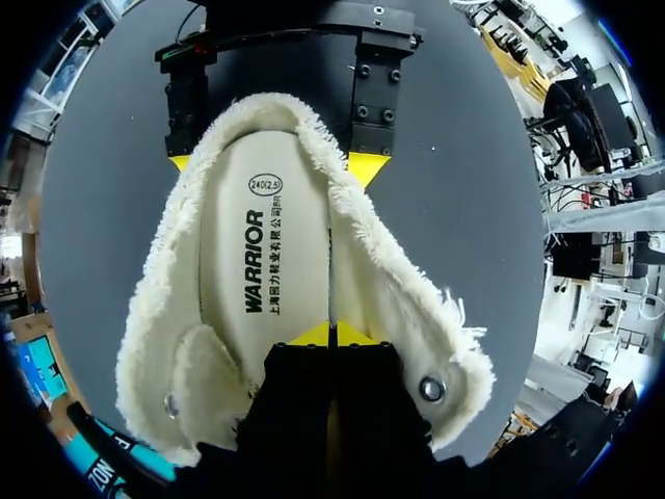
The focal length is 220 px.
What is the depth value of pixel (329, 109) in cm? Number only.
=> 12.8
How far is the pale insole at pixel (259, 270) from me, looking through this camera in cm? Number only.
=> 9.7
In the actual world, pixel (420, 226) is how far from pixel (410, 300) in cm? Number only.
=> 8.4
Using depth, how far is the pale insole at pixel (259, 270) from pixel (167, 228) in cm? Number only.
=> 4.6
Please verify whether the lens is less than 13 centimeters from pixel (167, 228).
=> Yes
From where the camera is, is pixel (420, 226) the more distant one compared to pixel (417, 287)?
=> Yes
